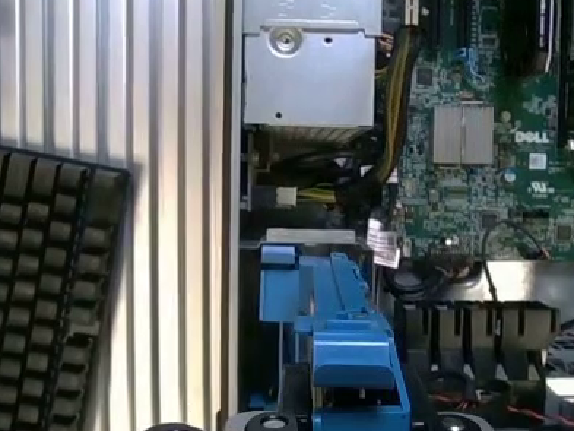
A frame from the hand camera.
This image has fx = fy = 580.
How far is the point at (50, 78) from the point at (269, 101)? [inches]
Best guess: 9.7 inches.
How far is the point at (139, 38) from the point at (545, 418)? [inches]
Best guess: 15.4 inches.
How far is the point at (405, 228) from the point at (484, 222)? [inches]
Best guess: 2.4 inches.
the depth at the point at (215, 330)? [inches]
Looks like 18.1 inches.
What's the distance to the point at (405, 228) from the camera position? [inches]
16.9 inches from the camera.
